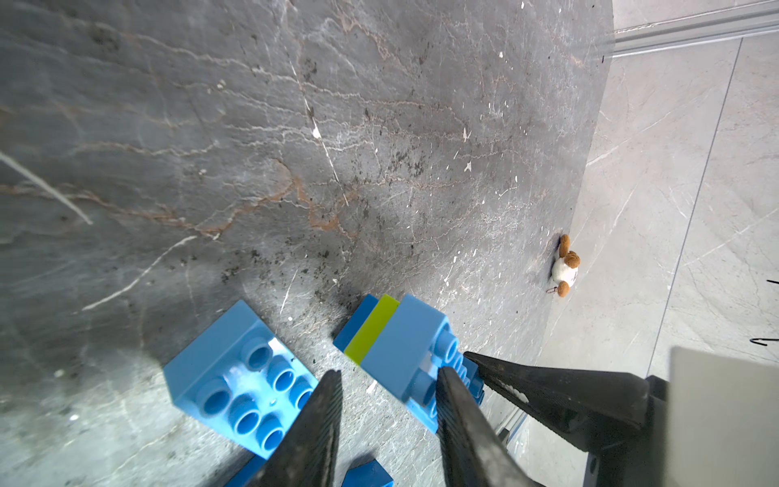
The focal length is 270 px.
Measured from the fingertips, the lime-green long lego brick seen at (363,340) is 0.041 meters away.
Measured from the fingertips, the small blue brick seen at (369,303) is 0.062 meters away.
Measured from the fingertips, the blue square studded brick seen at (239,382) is 0.052 meters away.
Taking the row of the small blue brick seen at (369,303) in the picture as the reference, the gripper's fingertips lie below it.
